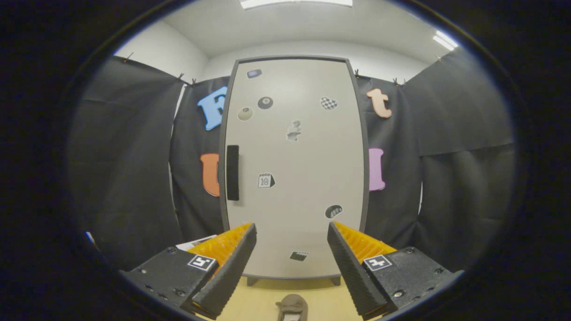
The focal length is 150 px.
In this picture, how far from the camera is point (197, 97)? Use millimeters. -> 1039 millimeters
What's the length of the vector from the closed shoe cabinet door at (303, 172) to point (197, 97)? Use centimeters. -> 122.0 centimeters
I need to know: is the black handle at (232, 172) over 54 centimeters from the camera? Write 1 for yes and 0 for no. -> 0
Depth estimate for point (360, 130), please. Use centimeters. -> 37.6 centimeters
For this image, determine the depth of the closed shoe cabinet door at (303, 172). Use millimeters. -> 369 millimeters
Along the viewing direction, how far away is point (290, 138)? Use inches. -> 14.9 inches
